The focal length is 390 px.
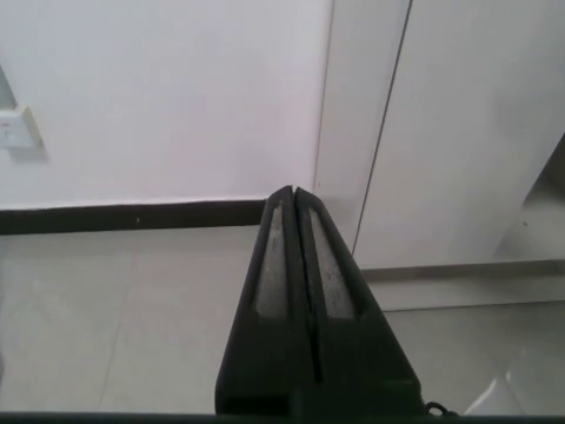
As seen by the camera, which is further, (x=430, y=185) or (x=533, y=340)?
(x=533, y=340)

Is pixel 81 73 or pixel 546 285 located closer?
pixel 81 73

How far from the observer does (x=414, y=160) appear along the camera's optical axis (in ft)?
1.399

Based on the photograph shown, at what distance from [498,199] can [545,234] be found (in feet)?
0.596

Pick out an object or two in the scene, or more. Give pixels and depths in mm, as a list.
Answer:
- floor (123, 318): 588 mm

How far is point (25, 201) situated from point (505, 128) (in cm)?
72.4

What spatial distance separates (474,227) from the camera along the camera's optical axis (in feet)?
1.698

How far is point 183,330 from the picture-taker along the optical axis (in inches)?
22.90

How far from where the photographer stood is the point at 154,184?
0.662 meters

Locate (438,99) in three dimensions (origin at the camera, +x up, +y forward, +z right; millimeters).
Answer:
(109, 382, 150)

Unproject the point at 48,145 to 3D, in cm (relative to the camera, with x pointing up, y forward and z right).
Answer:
(10.5, 59.0, -37.1)

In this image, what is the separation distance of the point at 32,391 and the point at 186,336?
0.217 metres

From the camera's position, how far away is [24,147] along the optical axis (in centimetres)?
58.6

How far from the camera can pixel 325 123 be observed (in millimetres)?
582

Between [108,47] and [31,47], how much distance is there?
10.3 cm

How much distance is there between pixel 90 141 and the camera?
1.955 ft

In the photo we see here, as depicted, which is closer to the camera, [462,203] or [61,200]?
[462,203]

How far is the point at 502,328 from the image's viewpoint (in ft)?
2.067
